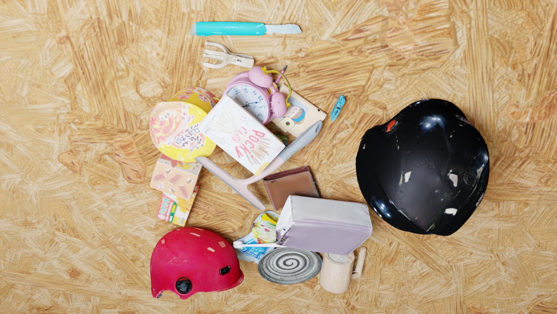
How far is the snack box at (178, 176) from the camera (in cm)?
91.2
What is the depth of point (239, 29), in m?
0.755
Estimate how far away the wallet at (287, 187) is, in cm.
95.8
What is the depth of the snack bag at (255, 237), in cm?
105.8
